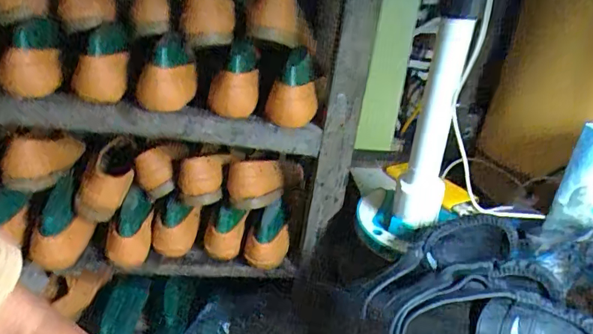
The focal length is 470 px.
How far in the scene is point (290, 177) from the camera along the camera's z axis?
0.972 m

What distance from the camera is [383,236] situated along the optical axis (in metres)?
0.680

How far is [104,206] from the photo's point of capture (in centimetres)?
79.5

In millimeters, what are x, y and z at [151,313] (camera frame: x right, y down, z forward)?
(-294, 298, 949)

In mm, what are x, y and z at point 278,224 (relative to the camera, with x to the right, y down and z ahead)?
(-32, 101, 820)

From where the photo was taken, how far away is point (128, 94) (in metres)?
0.667

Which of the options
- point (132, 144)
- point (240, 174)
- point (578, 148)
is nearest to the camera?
point (578, 148)

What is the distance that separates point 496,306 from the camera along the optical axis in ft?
1.752

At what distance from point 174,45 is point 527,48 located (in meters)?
0.522

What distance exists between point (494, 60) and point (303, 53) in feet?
1.003

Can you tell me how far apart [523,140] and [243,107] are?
591 millimetres

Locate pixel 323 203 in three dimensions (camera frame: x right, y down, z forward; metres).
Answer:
(0.044, 0.060, 0.773)

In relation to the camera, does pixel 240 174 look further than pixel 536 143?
No

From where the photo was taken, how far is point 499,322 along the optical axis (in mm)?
539

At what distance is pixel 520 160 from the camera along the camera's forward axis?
1.008 m

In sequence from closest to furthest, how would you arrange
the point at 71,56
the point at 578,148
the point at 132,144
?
the point at 578,148
the point at 71,56
the point at 132,144

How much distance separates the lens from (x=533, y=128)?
93.7 cm

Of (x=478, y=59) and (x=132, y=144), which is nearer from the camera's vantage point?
(x=478, y=59)

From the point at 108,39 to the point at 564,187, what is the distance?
2.075 feet

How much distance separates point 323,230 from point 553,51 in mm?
457

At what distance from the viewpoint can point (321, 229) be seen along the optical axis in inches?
32.44

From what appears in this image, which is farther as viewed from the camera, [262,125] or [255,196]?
[255,196]

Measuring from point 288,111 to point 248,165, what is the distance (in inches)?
5.81
